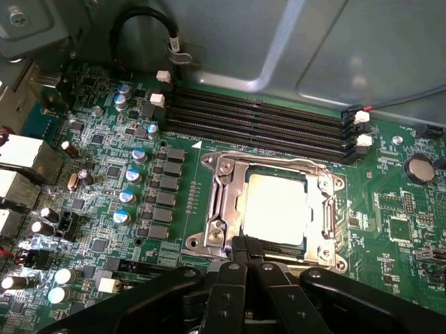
The width across the cpu seen at <275, 207> works out to 4.5 centimeters.
Straight-line distance, the metal-framed socket seen at <215, 209> to the green motherboard seen at <105, 173>: 7.4 centimeters.
